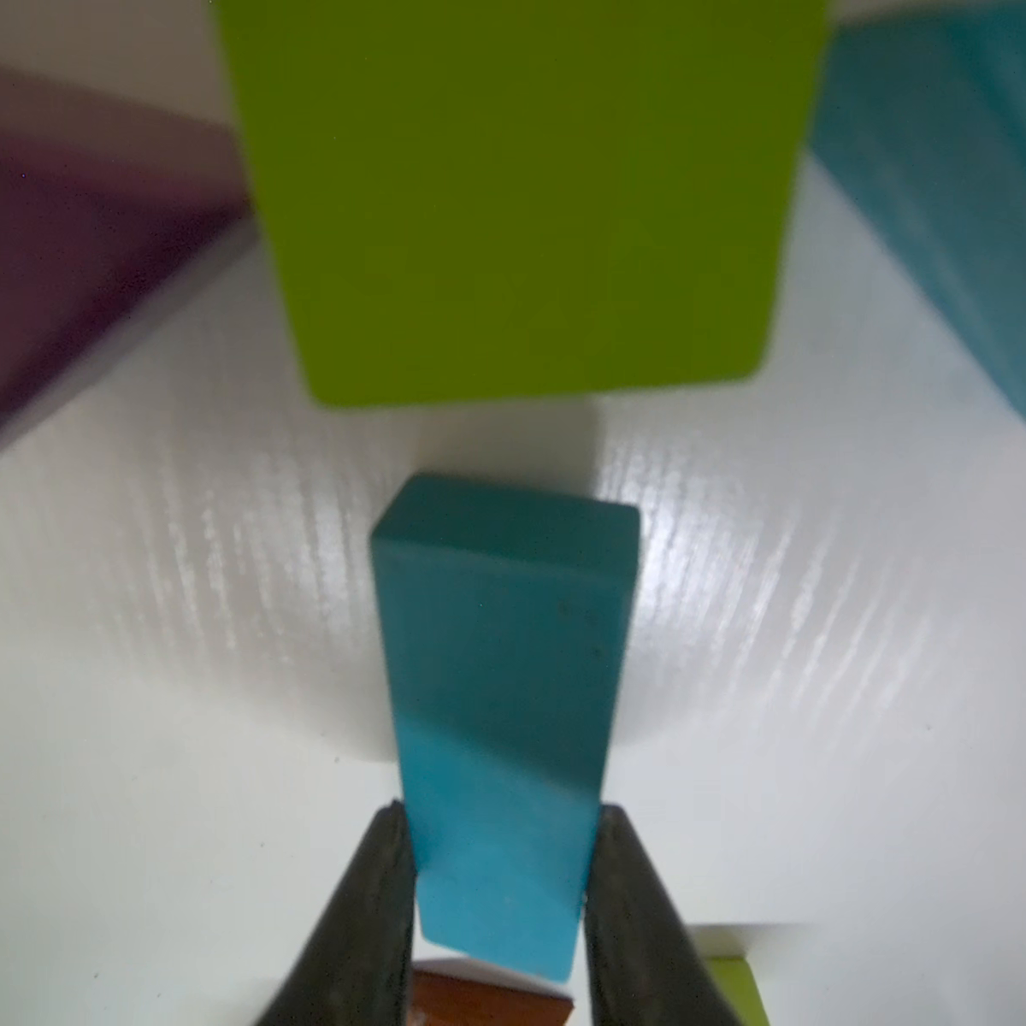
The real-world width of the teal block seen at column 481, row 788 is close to 28 mm.
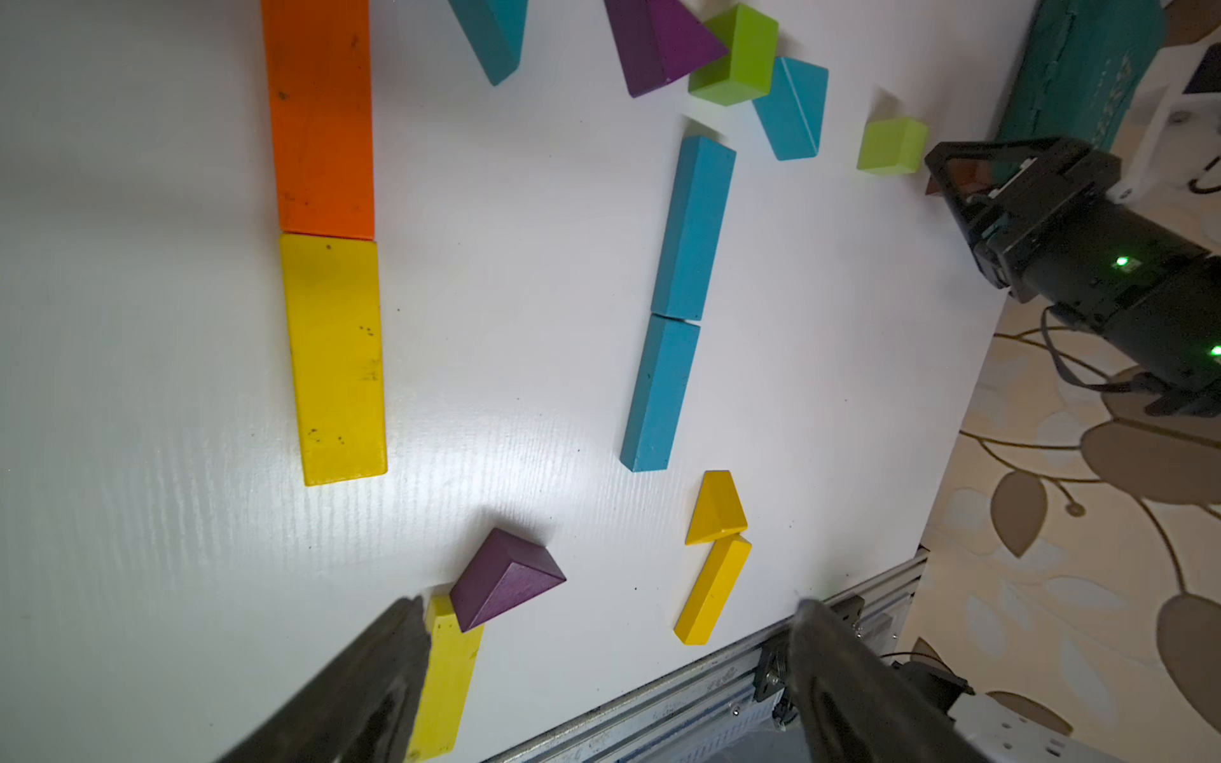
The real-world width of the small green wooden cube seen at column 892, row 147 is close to 42 mm.
